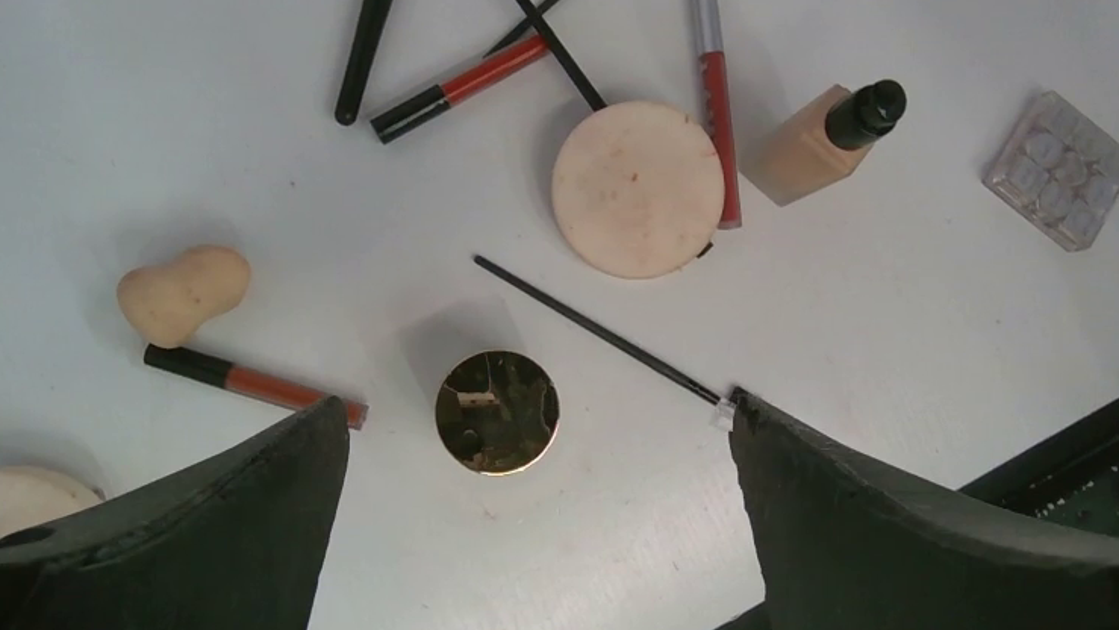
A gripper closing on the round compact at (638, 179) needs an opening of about 3.4 in.
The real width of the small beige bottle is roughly 1.4 in.
